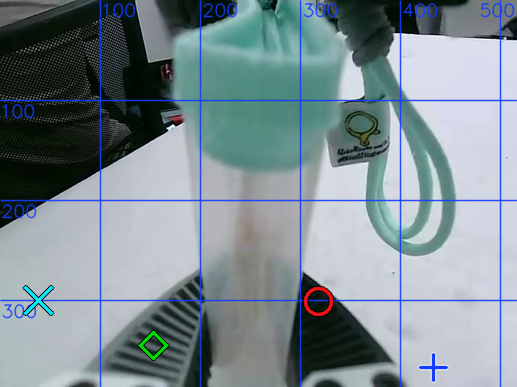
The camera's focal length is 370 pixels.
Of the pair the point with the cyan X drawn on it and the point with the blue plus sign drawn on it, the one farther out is the point with the cyan X drawn on it.
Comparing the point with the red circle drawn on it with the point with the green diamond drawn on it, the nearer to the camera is the point with the green diamond drawn on it.
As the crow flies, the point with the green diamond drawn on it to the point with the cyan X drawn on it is 22 cm.
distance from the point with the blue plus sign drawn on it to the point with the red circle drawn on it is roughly 13 cm
